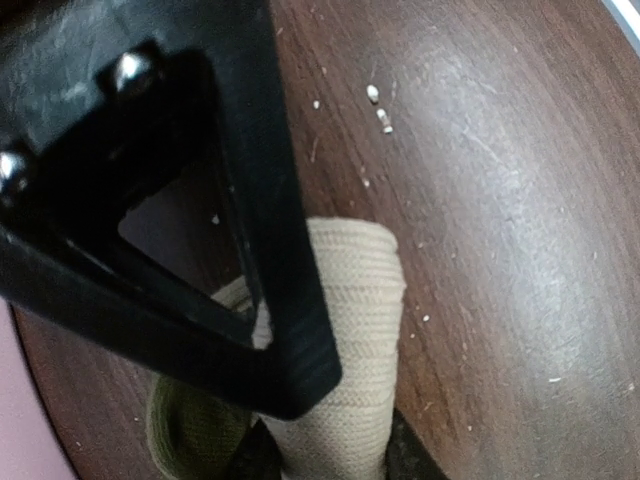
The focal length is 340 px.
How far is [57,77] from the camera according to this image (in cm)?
2.7

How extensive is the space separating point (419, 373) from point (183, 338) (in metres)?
0.074

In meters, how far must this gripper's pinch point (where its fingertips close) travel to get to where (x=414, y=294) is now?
0.047

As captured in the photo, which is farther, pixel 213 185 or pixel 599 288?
pixel 213 185

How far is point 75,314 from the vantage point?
0.034 meters

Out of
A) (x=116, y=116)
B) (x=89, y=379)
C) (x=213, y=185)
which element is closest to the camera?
(x=116, y=116)

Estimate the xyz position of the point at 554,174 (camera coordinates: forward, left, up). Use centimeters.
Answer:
(8.3, -6.7, 2.2)

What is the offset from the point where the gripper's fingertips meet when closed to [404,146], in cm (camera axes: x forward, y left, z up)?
(0.0, -2.1, 8.3)

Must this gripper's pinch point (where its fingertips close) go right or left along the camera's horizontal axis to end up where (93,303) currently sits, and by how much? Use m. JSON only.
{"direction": "left", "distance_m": 0.031}

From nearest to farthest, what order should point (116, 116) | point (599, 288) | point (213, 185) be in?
point (116, 116), point (599, 288), point (213, 185)

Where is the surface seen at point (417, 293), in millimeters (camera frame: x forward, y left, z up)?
(94, -25, -12)

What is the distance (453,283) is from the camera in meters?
0.091

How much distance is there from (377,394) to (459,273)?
0.137 ft

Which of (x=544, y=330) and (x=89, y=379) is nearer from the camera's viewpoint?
(x=544, y=330)

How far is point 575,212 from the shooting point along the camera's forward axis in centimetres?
8.2

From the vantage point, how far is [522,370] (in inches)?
3.40

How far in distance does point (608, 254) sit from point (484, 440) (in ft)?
0.231

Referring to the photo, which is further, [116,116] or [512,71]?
[512,71]

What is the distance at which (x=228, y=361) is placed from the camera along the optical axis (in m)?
0.048

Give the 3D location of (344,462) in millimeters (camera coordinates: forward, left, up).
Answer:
(70, -4, -51)

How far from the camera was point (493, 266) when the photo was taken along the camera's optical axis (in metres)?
0.088

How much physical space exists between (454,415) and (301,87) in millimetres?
115

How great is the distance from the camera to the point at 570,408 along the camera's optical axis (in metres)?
0.082

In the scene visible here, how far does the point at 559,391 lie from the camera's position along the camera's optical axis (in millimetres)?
83

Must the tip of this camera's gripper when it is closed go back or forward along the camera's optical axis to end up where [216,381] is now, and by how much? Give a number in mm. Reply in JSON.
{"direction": "back", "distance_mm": 45}

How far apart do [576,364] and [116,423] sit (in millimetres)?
191

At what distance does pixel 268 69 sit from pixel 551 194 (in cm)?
8.6
